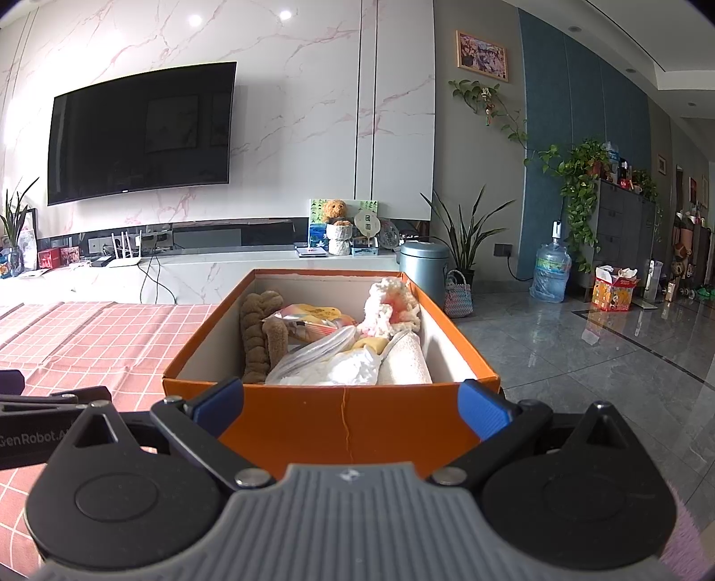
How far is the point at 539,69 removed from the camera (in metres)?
1.708

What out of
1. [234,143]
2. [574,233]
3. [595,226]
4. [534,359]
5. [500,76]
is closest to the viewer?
[534,359]

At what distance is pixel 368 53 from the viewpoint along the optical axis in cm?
152.1

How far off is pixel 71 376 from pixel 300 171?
157.7 centimetres

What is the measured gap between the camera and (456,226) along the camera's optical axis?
1976 mm

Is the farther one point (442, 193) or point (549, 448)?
point (442, 193)

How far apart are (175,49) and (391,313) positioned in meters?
1.970

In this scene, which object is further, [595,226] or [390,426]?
[595,226]

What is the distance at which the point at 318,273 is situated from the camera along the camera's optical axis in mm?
447

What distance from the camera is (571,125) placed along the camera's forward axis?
1.882 m

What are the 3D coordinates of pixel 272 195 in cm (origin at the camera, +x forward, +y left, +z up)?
(169.4, 43.4, 56.6)

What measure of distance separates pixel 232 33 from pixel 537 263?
2416 millimetres

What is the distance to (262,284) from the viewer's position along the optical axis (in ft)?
1.425

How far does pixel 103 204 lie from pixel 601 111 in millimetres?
3690

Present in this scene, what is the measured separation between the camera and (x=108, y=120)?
1222 mm

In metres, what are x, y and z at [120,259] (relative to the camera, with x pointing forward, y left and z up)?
(1.483, 1.256, 0.227)

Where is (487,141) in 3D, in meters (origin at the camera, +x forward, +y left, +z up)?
(1.844, -0.854, 1.025)

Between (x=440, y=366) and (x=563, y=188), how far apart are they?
2.391 metres

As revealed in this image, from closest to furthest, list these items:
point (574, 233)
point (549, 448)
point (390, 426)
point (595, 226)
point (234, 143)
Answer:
point (549, 448)
point (390, 426)
point (234, 143)
point (595, 226)
point (574, 233)

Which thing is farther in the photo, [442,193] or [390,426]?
[442,193]

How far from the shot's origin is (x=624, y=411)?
86.2cm

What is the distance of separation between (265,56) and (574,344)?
2205 millimetres

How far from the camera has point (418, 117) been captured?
1.709 meters
